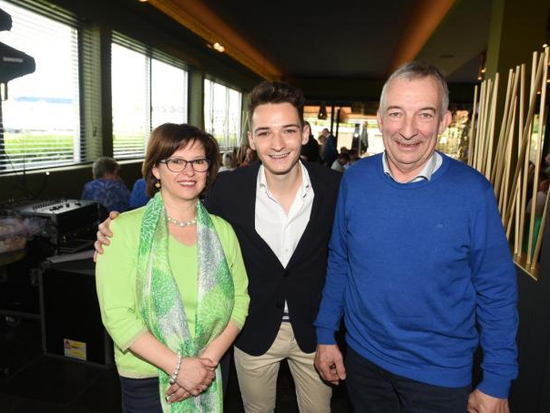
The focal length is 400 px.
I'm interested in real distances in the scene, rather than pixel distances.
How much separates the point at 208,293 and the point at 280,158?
577 mm

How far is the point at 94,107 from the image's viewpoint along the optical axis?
16.1 feet

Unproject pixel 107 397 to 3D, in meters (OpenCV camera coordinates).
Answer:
(-1.07, 1.22, 2.57)

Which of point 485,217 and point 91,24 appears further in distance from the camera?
point 91,24

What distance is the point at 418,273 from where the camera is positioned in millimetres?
1252

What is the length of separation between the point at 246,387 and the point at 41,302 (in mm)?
1894

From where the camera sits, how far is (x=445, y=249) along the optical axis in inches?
47.9

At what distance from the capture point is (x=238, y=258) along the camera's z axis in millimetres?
1572

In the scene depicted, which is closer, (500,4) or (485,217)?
(485,217)

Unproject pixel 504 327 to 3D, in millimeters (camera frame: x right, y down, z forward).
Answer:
(676, 356, 1198)

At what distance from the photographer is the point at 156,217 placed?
1.40 m

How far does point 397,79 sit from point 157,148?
2.71 ft

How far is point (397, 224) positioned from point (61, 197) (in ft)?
13.1

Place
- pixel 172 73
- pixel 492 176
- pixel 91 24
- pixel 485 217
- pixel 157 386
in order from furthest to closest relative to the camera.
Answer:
pixel 172 73, pixel 91 24, pixel 492 176, pixel 157 386, pixel 485 217

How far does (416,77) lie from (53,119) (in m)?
4.21

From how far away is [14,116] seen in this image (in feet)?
12.4

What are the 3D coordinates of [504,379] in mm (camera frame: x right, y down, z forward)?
(668, 505, 1188)

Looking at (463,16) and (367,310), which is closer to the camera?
(367,310)

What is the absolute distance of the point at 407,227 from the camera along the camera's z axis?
1266 millimetres

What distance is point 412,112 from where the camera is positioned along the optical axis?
1.25m

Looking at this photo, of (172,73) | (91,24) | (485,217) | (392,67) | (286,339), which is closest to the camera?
(485,217)

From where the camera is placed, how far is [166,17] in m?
5.71

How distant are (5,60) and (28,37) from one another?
110 centimetres
